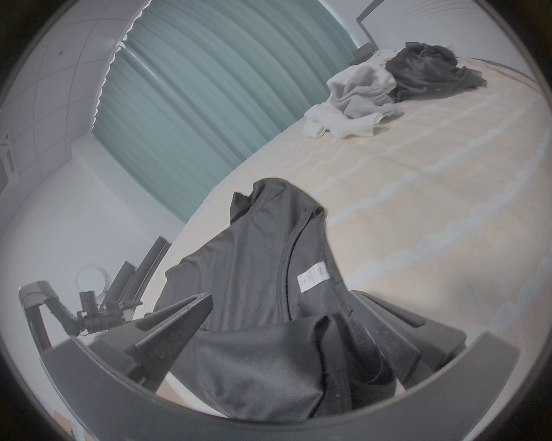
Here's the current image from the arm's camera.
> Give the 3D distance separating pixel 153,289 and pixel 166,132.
183.0 centimeters
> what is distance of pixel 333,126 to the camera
30.4 centimeters
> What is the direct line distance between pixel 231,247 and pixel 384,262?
26.5 centimeters
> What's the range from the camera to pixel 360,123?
22.7 centimeters
